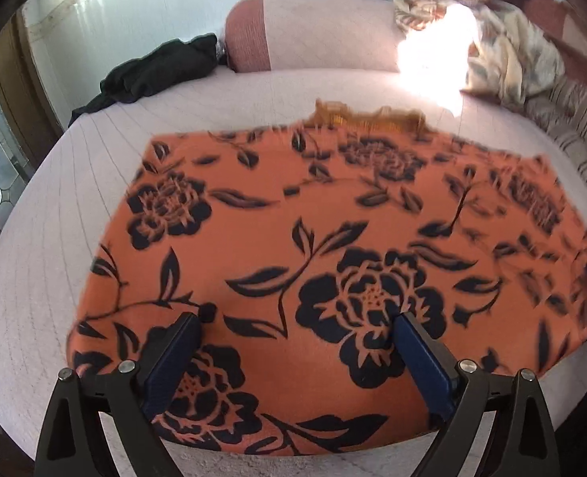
(1) Kindly provide the distance between the point at (493, 198) and the point at (242, 411).
A: 153 millimeters B: 355 millimeters C: 233 millimeters D: 101 millimeters
Solution: C
(2) How far away from the viewer does the point at (95, 208) sit?
A: 206 millimeters B: 377 millimeters
Solution: A
(3) What depth would a depth sensor at the camera report for the point at (252, 105)?
A: 535 millimeters B: 322 millimeters
Solution: B
(4) If I'm looking through this camera, how far away is the point at (493, 198)?
A: 40 millimeters B: 158 millimeters C: 20 millimeters D: 80 millimeters
Solution: B
(5) Hey, which is nearer the camera, the point at (97, 241) or the point at (242, 411)?
A: the point at (242, 411) B: the point at (97, 241)
Solution: A
(6) Depth to the point at (302, 173), please.
A: 179 millimeters B: 87 millimeters C: 42 millimeters
Solution: A
(7) How far from the point at (97, 241) is the point at (180, 429)?
A: 94 millimeters B: 184 millimeters
Solution: B
